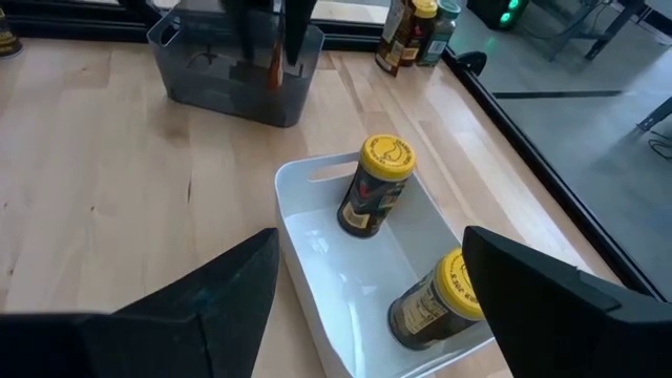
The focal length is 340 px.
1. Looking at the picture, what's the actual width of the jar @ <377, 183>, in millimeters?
47
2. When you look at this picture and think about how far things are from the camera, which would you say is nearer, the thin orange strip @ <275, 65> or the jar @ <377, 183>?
jar
